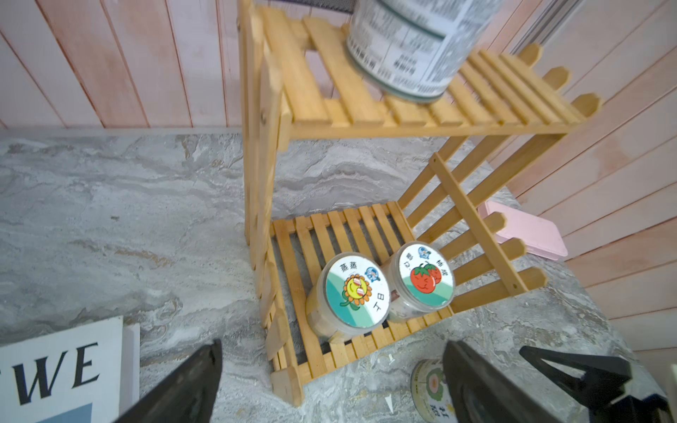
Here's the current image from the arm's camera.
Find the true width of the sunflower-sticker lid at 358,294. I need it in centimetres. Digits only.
7.2

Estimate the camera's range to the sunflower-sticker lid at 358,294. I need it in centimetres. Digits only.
25.6

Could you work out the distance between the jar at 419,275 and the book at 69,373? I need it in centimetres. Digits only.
35.8

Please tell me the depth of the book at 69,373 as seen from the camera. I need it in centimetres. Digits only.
21.4

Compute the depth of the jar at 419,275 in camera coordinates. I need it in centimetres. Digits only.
28.8

